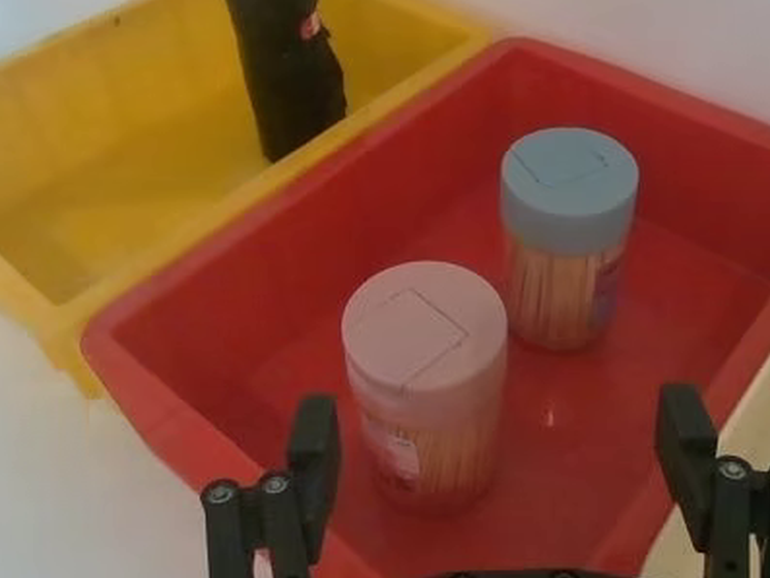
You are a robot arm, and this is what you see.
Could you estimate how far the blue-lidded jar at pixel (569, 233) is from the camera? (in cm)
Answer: Roughly 26.6 cm
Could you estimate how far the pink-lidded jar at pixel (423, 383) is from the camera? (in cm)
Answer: Roughly 21.2 cm
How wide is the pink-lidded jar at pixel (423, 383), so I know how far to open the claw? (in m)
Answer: Roughly 0.046 m
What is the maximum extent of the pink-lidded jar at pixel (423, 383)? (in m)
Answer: Roughly 0.082 m
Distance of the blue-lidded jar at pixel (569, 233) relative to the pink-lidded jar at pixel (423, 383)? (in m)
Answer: Roughly 0.083 m
